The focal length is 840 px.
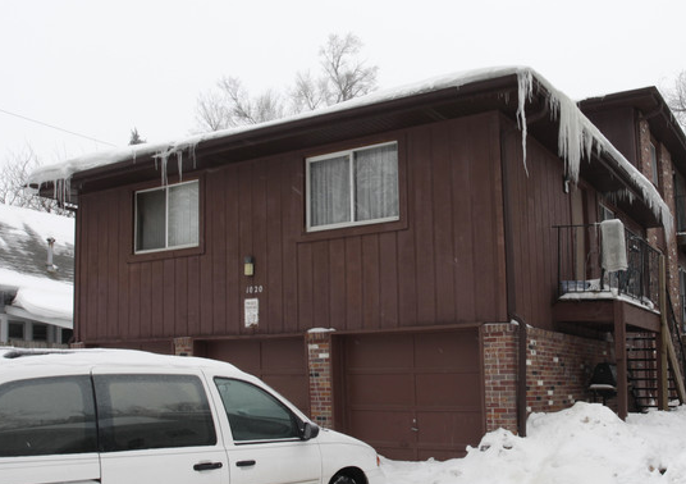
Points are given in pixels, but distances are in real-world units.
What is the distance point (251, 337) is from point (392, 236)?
9.39ft

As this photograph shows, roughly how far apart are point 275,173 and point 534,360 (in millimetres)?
4712

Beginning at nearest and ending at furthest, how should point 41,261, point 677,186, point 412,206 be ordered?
point 412,206
point 677,186
point 41,261

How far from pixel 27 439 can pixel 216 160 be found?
8262 mm

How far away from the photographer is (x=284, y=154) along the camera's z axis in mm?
12589

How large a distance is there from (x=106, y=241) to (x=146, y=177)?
1400mm

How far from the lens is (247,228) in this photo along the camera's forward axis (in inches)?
505

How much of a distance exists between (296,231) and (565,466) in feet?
17.0

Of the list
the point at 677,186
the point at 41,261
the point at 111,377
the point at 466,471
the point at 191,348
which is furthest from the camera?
the point at 41,261

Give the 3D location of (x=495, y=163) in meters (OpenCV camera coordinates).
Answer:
(1.92, -0.99, 10.46)

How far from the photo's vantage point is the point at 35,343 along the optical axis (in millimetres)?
22907

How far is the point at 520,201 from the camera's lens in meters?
10.9

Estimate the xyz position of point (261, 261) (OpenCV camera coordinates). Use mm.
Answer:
(-1184, 289, 12581)

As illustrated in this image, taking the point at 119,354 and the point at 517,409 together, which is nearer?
the point at 119,354

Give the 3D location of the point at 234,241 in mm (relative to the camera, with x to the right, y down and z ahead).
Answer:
(-1623, -13, 12966)

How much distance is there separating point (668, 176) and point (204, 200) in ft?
39.2

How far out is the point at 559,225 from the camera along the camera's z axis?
12.1 meters

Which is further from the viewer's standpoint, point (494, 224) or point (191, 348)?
point (191, 348)

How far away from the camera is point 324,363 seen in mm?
11682

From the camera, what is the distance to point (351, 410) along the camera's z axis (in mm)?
11746

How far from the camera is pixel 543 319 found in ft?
37.3

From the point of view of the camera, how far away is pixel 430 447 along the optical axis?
10.9m
